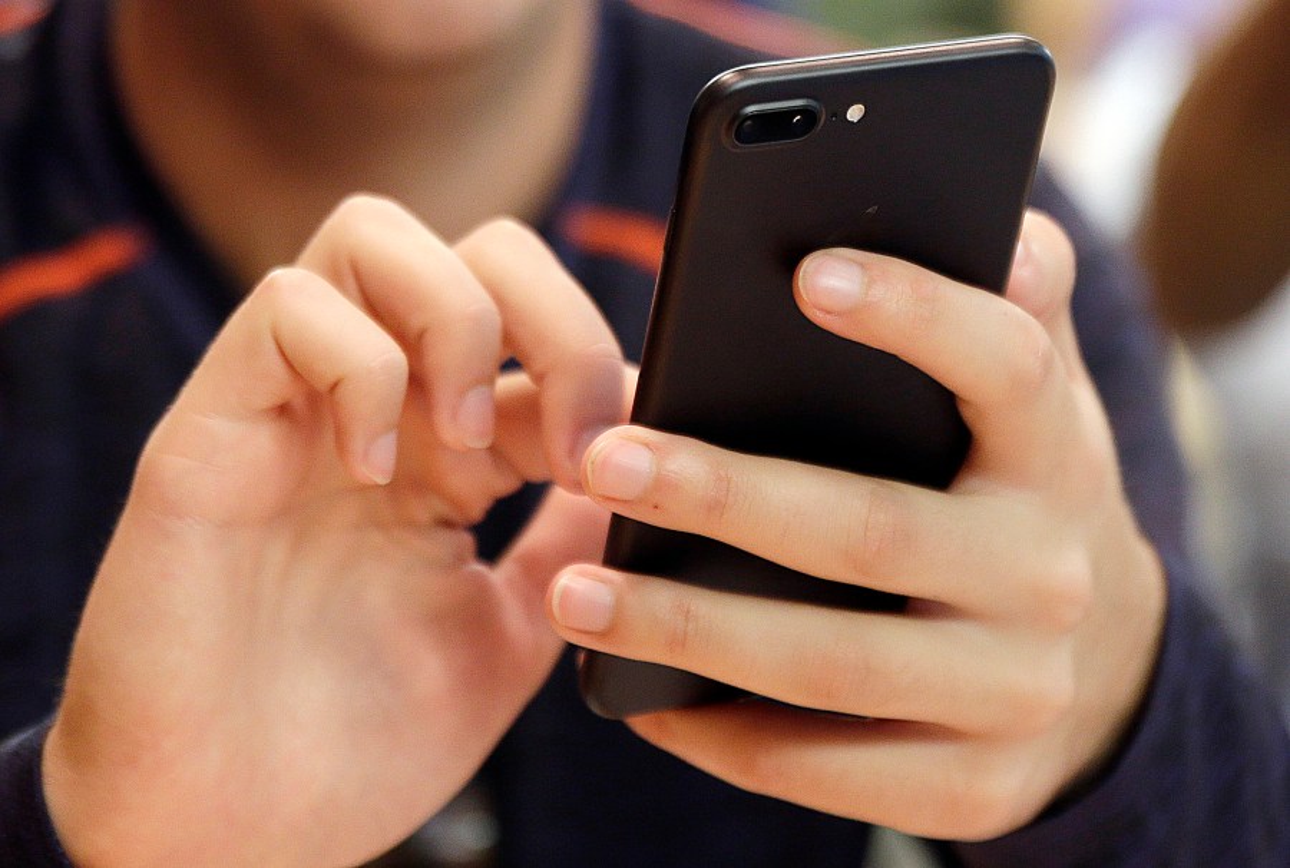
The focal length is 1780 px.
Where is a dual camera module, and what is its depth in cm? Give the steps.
Location: (784, 122)
Endpoints: (734, 131), (863, 109)
Span in the image = sqrt((863 - 734)^2 + (131 - 109)^2) = 131 px
Physical span ≈ 2.8 cm
Depth = focal length * physical span / span in the image = 1780 * 2.8 / 131 = 38.0 cm
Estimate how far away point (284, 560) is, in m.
0.45
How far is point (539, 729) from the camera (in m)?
0.58
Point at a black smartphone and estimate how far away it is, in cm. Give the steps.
Location: (746, 317)
Endpoints: (625, 712), (946, 42)
Span in the image = sqrt((946 - 625)^2 + (712 - 42)^2) = 743 px
Physical span ≈ 16.6 cm
Depth = focal length * physical span / span in the image = 1780 * 16.6 / 743 = 39.8 cm
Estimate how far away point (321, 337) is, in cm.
40.2
